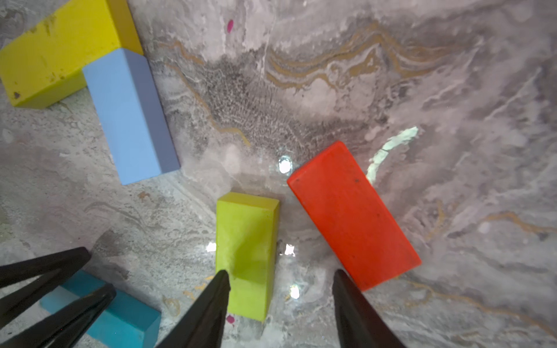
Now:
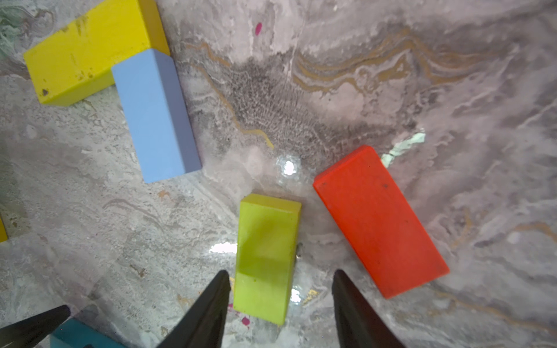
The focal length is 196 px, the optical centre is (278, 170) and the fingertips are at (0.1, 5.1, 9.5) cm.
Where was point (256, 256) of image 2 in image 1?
[236, 255]
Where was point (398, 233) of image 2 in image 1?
[371, 226]
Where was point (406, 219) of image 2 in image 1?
[378, 213]
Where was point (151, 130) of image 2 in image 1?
[125, 131]
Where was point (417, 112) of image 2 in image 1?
[388, 106]
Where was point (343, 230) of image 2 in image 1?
[318, 225]
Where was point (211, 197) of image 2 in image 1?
[190, 196]
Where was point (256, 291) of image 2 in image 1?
[237, 289]
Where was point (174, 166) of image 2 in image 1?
[150, 167]
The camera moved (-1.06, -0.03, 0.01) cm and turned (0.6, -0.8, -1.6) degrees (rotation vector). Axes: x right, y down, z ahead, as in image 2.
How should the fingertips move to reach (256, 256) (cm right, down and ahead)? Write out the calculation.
Same point in image 1: (236, 255)
Lens distortion: small
Without the rotation = (236, 255) rotated by (-0.6, 0.8, 1.6) degrees = (236, 256)
Shift in x = 236 - 256 = -20 px
Pixels from centre = 236 - 278 = -42 px
Depth = (focal length · move right - pixels from centre · move ahead) / shift = (196 · (-1.06) - (-42) · 0.01) / (-20) = (-207.76 - (-0.42)) / (-20) = -207.34 / (-20) = 10.4 cm
Right of the camera ≈ -1.2 cm
Down from the camera ≈ 4.3 cm
From the fingertips = (right, down, depth) - fingertips = (-1.2, 4.3, 10.4) - (0.1, 5.1, 9.5) = (-1.3, -0.8, 0.9) cm
Between the fingers? maybe
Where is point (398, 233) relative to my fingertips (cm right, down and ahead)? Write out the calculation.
Same point in image 1: (371, 226)
Lens distortion: small
Without the rotation = (371, 226) rotated by (-0.6, 0.8, 1.6) degrees = (373, 231)
Shift in x = 373 - 398 = -25 px
Pixels from centre = 373 - 278 = 95 px
Depth = (focal length · move right - pixels from centre · move ahead) / shift = (196 · (-1.06) - 95 · 0.01) / (-25) = (-207.76 - 0.95) / (-25) = -208.71 / (-25) = 8.3 cm
Right of the camera ≈ 5.1 cm
Down from the camera ≈ 2.5 cm
From the fingertips = (right, down, depth) - fingertips = (5.1, 2.5, 8.3) - (0.1, 5.1, 9.5) = (5.0, -2.6, -1.2) cm
Between the fingers? no
